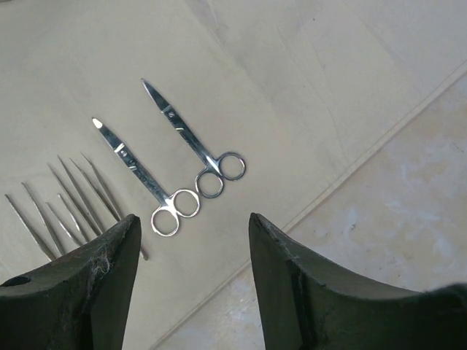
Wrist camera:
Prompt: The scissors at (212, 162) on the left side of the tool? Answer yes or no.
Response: No

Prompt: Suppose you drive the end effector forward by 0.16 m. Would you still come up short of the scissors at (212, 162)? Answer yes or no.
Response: No

